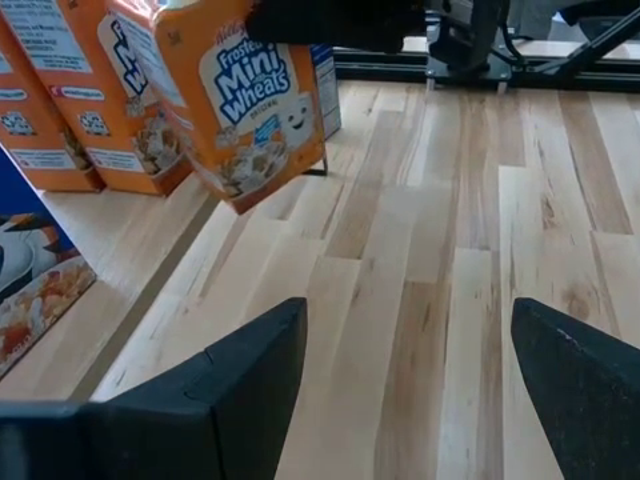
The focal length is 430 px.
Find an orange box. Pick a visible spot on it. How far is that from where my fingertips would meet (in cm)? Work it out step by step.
Where the fingertips would meet: at (416, 319), depth ≈ 11.0 cm
Orange box: at (235, 86), depth ≈ 20.9 cm
Forward = object depth - fingertip depth = 20.9 - 11.0 = 9.9 cm
Right of the fingertips ≈ -7.8 cm
Down from the fingertips ≈ -9.6 cm
Straight-line distance = sqrt(forward^2 + right^2 + down^2) = sqrt(9.9^2 + (-7.8)^2 + (-9.6)^2) = 15.8 cm
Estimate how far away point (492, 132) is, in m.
0.571
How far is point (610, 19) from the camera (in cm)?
60.5
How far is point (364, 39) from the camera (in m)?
0.226
